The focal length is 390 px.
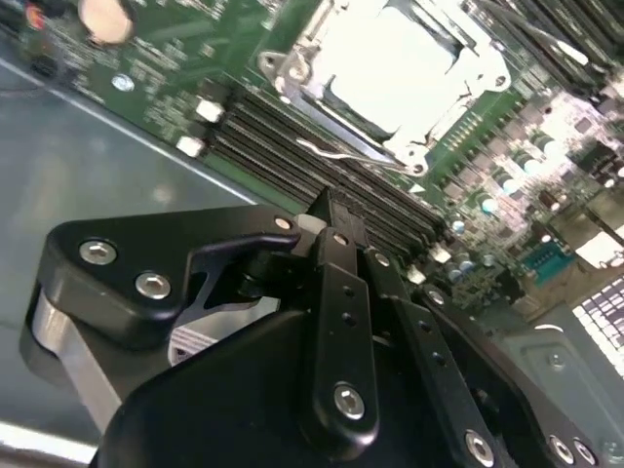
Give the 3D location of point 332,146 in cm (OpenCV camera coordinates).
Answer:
(1.2, -4.4, 20.2)

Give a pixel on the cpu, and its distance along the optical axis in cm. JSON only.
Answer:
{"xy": [404, 63], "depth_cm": 17.2}

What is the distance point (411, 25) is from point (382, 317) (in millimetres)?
128

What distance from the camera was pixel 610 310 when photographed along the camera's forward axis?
206 millimetres

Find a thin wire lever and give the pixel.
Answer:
(336, 155)

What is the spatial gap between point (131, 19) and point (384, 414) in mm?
180

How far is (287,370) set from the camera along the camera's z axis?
0.242 feet

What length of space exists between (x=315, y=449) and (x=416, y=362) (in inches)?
1.24

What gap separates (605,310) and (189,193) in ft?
0.764

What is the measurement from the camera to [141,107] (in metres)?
0.190

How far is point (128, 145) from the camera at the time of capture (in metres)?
0.191

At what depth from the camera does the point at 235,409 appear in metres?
0.062

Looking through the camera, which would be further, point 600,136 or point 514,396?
point 600,136

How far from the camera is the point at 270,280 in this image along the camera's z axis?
0.371 feet

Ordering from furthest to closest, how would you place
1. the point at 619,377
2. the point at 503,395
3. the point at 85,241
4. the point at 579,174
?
1. the point at 579,174
2. the point at 619,377
3. the point at 503,395
4. the point at 85,241

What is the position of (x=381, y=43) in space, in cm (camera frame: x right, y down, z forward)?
(3.1, -8.2, 16.7)

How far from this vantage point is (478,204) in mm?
225

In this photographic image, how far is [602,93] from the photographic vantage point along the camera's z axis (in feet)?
0.576

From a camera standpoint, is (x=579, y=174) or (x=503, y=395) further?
(x=579, y=174)
